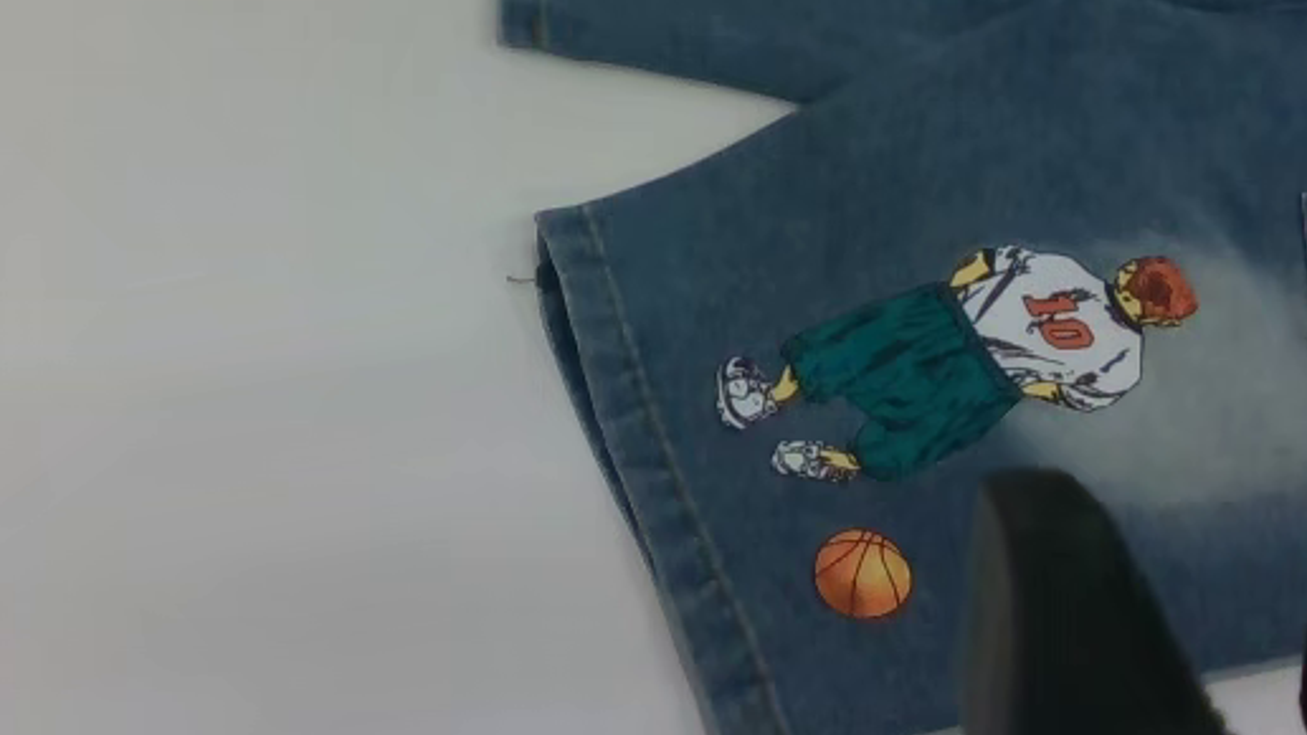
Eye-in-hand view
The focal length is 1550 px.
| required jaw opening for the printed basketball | 28mm |
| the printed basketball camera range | 454mm |
